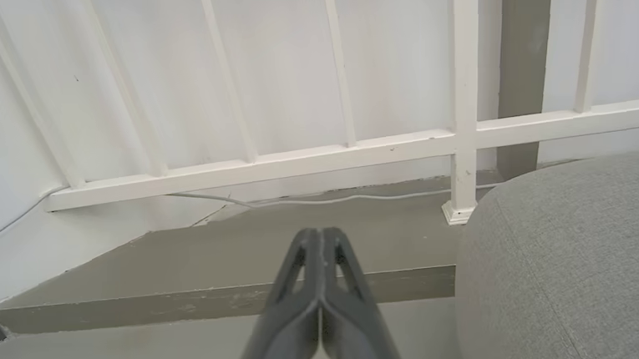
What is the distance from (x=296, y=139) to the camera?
3.368ft

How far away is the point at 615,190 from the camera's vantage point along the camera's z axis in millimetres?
352

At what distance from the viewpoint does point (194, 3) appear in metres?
0.895

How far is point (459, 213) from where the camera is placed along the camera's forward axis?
79.9 cm

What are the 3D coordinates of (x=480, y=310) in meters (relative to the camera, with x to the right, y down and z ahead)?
(0.149, 0.122, 0.374)

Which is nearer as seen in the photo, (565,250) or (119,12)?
(565,250)

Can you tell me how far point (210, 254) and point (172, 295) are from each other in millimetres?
127

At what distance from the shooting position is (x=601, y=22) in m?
0.649

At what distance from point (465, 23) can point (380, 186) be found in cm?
43.0

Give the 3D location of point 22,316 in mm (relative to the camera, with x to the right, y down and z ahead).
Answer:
(-627, 290, 813)

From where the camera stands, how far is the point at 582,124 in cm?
71.0

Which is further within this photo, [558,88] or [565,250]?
[558,88]

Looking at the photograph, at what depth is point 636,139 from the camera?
0.914 meters

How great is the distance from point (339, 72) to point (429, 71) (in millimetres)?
325

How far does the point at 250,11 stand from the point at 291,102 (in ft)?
0.710

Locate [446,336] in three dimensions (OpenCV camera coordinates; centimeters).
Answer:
(20.4, 25.3, 64.6)

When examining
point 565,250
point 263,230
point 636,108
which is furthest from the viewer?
point 263,230

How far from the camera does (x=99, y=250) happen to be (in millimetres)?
938

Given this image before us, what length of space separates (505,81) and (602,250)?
70.7 centimetres

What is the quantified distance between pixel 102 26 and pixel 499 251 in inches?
26.92

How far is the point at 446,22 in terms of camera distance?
893 mm

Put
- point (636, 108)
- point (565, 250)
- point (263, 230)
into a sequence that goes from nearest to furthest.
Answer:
1. point (565, 250)
2. point (636, 108)
3. point (263, 230)

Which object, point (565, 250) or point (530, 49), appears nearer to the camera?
point (565, 250)
